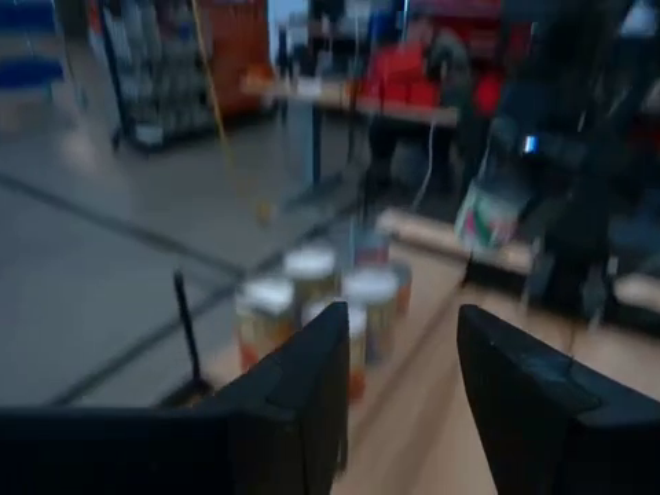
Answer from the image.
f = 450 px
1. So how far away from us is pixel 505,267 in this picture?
Roughly 2.6 feet
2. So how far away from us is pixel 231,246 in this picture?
Roughly 8.6 feet
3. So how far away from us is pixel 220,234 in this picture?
Roughly 9.1 feet
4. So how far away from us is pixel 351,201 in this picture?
Roughly 10.5 feet
